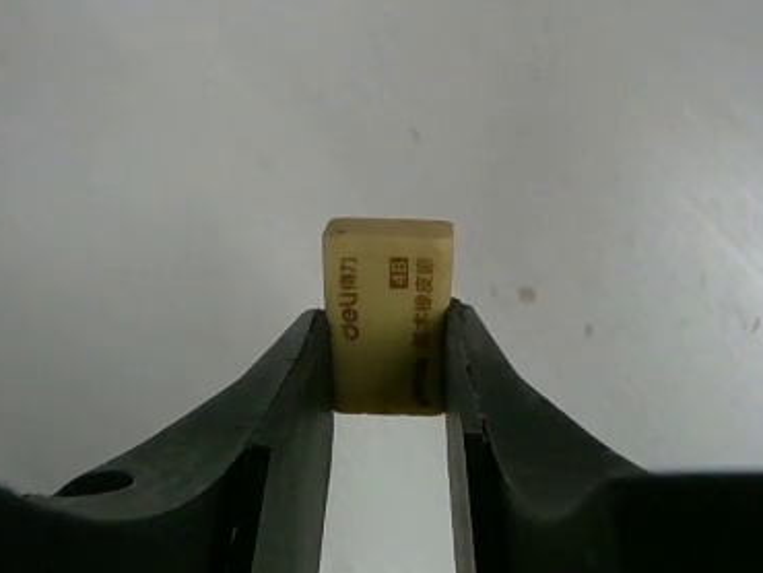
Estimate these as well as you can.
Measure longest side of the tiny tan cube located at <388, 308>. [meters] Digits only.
0.034
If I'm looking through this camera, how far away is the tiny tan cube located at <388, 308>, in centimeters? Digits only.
13.8
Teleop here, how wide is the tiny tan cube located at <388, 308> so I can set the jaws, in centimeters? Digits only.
2.1
